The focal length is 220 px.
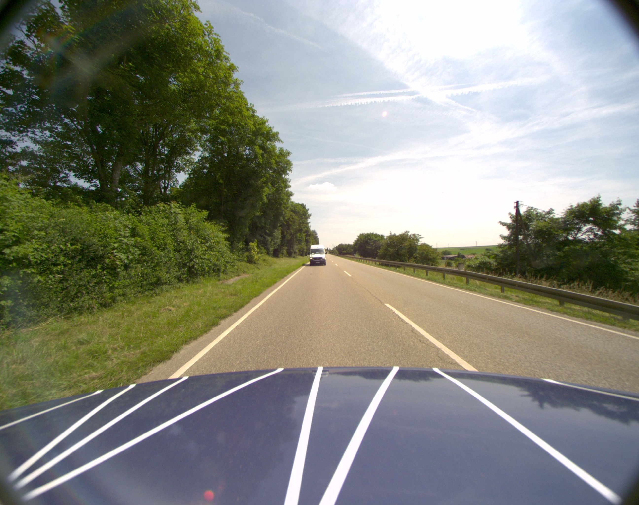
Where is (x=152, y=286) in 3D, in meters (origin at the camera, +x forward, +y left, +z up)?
(7.72, 5.79, -1.07)

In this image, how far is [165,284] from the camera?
27.8ft

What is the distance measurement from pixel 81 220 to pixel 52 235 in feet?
3.04

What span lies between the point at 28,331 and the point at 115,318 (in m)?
1.42

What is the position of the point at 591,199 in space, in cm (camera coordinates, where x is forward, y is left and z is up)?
(2331, -2814, 580)

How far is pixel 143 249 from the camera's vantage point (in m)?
7.41

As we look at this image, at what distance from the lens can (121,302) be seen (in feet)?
21.5

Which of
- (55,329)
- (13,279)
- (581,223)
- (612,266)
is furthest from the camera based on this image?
(581,223)

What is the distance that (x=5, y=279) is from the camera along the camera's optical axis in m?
4.22

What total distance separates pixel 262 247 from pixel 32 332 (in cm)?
2913

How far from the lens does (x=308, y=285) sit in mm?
11399

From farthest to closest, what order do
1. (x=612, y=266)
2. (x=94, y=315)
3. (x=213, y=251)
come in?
1. (x=612, y=266)
2. (x=213, y=251)
3. (x=94, y=315)

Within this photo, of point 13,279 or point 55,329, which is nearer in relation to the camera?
point 13,279

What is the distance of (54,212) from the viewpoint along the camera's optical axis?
556 cm

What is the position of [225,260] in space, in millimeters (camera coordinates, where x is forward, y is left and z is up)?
(14031, 5962, -345)

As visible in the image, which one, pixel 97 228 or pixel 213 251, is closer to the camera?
pixel 97 228

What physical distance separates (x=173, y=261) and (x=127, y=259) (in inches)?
91.2

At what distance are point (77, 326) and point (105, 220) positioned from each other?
295 centimetres

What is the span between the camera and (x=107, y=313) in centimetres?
607

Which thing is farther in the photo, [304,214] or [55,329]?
[304,214]

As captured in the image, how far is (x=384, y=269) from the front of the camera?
21.5 m

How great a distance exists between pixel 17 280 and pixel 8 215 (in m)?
1.25

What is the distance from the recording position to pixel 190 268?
9.67 m
